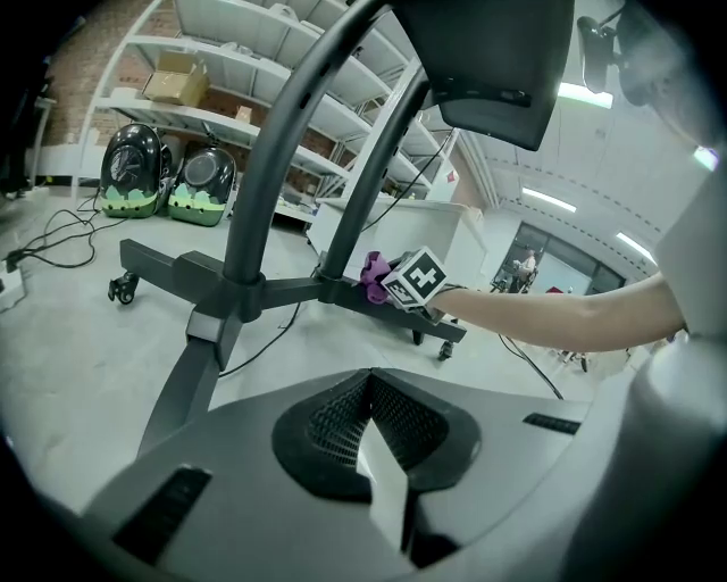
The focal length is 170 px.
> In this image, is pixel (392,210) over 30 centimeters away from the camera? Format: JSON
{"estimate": true}
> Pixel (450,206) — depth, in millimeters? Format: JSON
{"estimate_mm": 425}
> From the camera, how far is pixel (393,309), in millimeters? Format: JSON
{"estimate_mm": 419}
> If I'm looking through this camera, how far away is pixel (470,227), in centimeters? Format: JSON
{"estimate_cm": 47.7}
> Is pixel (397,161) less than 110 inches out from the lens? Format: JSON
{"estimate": true}
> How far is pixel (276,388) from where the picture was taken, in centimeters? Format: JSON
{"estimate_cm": 22.5}
